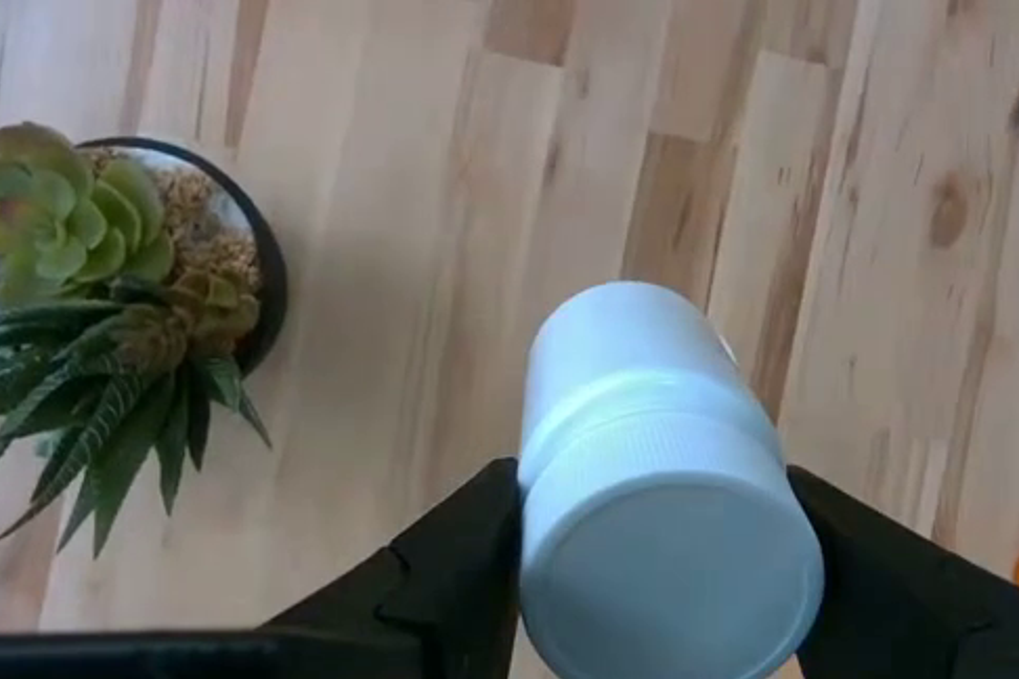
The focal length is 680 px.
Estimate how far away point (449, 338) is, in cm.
30.9
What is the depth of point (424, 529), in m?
0.080
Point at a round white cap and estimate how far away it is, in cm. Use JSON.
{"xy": [669, 583], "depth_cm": 7.7}
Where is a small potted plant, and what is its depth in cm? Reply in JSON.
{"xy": [120, 254], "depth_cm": 22.6}
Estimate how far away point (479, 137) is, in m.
0.309
